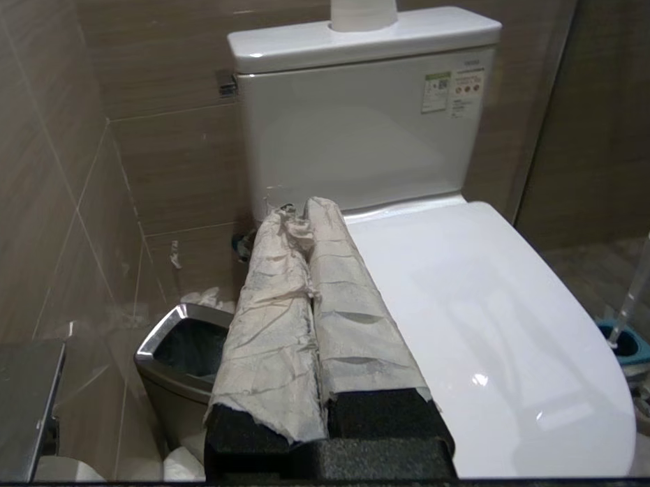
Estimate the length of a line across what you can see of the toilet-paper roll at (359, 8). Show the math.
Actual size ~ 10.9 cm
Endpoints: (331, 8), (396, 8)
Size in the image = 396 - 331 = 65 px
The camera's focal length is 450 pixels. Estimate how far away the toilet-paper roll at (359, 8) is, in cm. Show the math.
Depth = focal length * actual size / size in the image = 450 * 10.9 / 65 = 75.5 cm
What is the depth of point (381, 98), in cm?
73.5
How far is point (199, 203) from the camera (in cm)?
111.8
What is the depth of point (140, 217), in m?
1.117
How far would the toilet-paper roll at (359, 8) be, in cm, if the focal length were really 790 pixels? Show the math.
Depth = focal length * actual size / size in the image = 790 * 10.9 / 65 = 132.5 cm
